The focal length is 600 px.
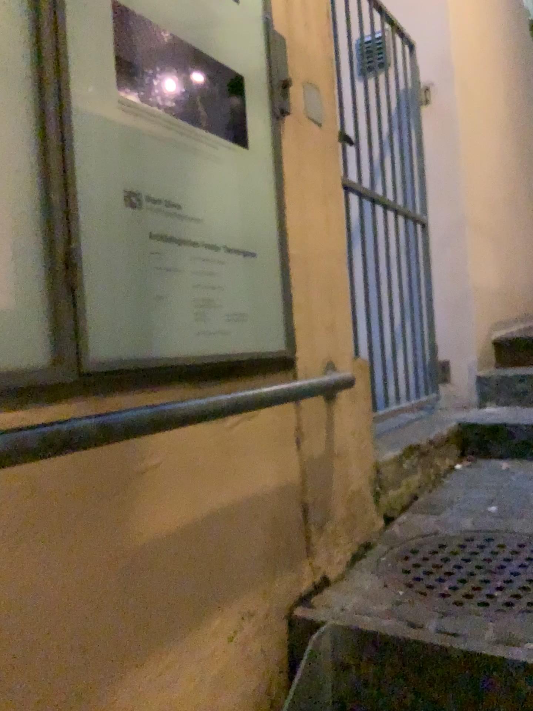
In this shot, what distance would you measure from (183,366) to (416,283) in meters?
1.75

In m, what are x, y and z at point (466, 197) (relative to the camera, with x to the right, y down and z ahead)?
(1.00, -0.75, 2.98)

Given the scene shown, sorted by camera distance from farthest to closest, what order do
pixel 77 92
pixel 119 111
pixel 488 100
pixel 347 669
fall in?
pixel 488 100 > pixel 347 669 > pixel 119 111 > pixel 77 92

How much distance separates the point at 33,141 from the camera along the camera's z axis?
2.68ft

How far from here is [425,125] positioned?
287cm

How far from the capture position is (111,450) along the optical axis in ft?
2.91

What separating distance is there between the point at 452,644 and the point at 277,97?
1190mm

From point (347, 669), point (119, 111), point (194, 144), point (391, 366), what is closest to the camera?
point (119, 111)

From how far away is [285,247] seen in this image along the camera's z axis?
1.37 metres

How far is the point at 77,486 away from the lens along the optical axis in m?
0.83

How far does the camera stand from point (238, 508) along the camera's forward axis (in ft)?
3.79

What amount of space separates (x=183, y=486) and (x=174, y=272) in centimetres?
37

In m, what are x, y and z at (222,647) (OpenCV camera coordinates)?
(-0.08, 0.54, 1.08)

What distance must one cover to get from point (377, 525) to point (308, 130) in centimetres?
109

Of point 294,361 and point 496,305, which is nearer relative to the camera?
point 294,361

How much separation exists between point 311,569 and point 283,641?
18 centimetres

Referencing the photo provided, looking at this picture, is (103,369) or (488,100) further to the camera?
(488,100)

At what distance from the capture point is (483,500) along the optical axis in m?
1.93

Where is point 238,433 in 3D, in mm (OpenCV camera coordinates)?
(-53, 169, 1183)

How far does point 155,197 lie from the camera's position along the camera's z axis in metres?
1.01

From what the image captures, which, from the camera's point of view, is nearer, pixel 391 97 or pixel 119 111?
pixel 119 111

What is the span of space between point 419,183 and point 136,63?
1909 mm

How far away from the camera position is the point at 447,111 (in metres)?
2.83
